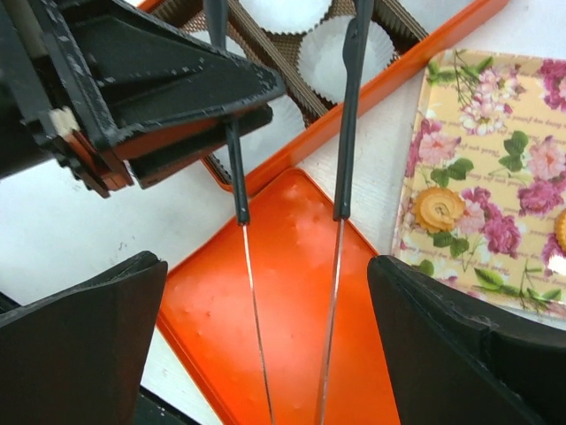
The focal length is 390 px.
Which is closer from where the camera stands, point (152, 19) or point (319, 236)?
point (152, 19)

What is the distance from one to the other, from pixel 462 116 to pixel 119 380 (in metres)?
0.35

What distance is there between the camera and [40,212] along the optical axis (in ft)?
1.34

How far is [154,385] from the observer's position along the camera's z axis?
0.37m

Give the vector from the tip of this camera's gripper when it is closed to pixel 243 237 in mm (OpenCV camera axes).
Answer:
(-31, 6, 222)

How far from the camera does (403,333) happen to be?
11.2cm

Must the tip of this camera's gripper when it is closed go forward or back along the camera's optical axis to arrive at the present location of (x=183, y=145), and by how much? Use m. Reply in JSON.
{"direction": "forward", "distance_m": 0.039}

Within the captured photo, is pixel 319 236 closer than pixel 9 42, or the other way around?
pixel 9 42

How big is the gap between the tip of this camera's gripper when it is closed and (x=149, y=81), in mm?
85

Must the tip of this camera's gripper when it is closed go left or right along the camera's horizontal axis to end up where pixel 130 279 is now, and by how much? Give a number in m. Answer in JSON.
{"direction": "left", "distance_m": 0.038}

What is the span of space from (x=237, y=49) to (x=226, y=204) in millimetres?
153

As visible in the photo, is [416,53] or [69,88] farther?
[416,53]

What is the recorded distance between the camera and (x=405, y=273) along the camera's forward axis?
0.381 feet

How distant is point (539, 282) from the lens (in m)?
0.33

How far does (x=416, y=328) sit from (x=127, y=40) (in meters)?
0.15

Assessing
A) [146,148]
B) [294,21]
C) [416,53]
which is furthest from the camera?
[294,21]

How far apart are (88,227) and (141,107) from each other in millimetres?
289

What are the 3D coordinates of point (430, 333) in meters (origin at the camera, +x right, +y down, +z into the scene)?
(0.036, 0.029, 0.094)

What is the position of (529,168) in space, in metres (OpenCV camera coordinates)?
(0.214, -0.038, 0.337)

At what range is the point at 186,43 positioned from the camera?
165 millimetres

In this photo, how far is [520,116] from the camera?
344 mm

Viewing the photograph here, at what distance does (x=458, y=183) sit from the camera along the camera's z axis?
34.6cm

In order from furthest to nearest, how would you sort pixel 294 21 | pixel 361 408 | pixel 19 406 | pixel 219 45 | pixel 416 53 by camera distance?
pixel 294 21 → pixel 361 408 → pixel 416 53 → pixel 219 45 → pixel 19 406

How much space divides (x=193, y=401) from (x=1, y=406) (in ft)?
1.11

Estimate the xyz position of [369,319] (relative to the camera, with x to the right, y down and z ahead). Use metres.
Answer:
(0.077, 0.096, 0.346)

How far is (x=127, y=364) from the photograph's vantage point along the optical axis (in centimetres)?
11.2

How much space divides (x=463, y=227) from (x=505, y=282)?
0.06 metres
